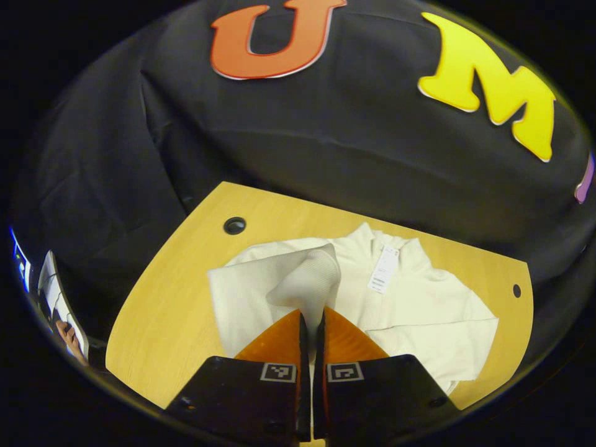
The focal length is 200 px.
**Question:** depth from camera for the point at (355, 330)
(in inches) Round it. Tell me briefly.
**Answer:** The depth is 4 in.

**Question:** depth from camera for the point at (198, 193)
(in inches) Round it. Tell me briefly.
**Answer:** The depth is 25 in.

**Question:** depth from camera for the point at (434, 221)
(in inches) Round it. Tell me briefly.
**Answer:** The depth is 16 in.

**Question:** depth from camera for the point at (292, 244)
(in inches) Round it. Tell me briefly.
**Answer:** The depth is 15 in.

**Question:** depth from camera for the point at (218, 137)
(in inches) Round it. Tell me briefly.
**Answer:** The depth is 16 in.

